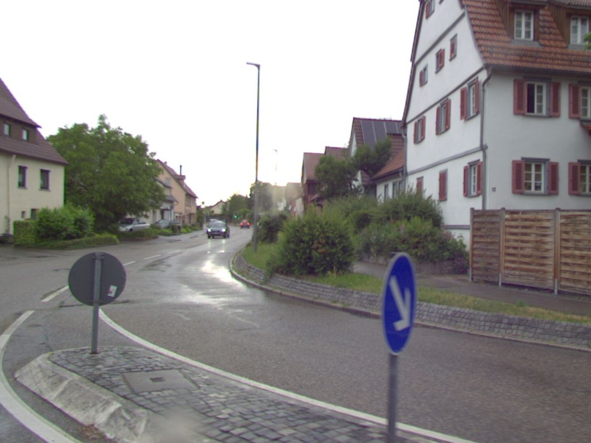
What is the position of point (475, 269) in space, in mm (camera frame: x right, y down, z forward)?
(4818, 1258, 14179)

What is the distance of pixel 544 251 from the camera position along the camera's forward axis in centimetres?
1224

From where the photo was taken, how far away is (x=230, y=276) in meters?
19.7

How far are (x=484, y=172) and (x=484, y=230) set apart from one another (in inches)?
111

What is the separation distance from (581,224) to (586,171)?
626 cm

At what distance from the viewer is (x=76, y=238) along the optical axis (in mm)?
33819

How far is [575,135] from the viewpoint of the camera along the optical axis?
16.1m

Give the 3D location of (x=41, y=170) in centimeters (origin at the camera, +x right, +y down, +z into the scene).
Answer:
(-1567, -313, 3612)

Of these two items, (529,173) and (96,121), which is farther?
(96,121)

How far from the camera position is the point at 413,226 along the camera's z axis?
1993cm

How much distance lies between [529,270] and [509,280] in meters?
0.64

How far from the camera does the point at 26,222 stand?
34524mm

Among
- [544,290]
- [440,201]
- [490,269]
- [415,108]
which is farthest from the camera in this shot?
[415,108]

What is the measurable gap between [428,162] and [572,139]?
20.8 feet

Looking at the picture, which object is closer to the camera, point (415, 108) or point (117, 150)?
point (415, 108)

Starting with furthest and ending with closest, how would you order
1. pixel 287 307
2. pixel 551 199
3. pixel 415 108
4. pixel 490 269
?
1. pixel 415 108
2. pixel 551 199
3. pixel 287 307
4. pixel 490 269

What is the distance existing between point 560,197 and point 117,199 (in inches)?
1447

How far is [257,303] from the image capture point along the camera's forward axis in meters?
12.9

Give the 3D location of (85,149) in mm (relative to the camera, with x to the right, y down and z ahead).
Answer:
(-15818, -5349, 43671)

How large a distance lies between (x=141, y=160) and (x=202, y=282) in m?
32.5

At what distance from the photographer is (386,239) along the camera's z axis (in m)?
18.3

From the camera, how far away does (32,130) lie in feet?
120

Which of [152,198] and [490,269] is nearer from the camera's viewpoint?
[490,269]
